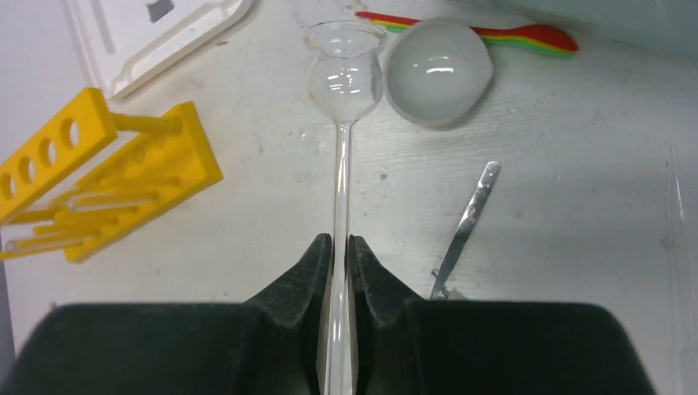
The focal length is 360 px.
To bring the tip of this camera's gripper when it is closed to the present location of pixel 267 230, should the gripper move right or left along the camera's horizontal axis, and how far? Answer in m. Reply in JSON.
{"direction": "left", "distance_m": 0.064}

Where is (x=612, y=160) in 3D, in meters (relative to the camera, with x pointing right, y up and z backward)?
(0.158, 0.022, -0.209)

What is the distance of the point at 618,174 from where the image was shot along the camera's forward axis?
0.209 metres

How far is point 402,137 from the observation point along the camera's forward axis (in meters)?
0.255

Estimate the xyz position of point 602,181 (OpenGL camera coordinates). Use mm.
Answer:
(154, 9, -212)

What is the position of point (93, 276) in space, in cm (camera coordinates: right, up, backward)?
(-28.7, -9.0, -40.1)

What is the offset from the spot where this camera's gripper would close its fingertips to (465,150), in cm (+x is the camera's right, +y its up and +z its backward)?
(8.3, 5.0, -9.1)

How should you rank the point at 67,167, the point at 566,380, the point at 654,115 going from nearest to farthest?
the point at 566,380 → the point at 654,115 → the point at 67,167

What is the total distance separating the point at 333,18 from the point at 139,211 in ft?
0.840

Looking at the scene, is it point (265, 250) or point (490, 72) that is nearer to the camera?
point (490, 72)

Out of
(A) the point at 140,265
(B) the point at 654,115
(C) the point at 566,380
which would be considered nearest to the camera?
(C) the point at 566,380

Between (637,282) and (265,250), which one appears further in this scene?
(265,250)

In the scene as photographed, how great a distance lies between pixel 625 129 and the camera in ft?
0.674

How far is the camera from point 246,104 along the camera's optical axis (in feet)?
0.995

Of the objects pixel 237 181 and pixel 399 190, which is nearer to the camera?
pixel 399 190

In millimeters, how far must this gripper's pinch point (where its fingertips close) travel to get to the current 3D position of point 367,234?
124

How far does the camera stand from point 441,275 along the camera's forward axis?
25.2 cm

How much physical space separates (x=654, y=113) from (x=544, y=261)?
104 millimetres

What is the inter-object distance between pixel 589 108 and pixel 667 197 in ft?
0.217

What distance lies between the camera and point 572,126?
0.215m

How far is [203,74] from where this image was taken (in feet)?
1.043

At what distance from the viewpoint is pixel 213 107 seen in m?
0.317

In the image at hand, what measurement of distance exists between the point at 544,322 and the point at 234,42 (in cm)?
32.6

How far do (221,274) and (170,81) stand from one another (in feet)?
0.615

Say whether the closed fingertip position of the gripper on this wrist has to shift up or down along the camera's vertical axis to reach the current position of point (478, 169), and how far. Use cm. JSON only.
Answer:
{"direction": "up", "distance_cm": 3.6}

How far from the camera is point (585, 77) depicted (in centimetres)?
21.1
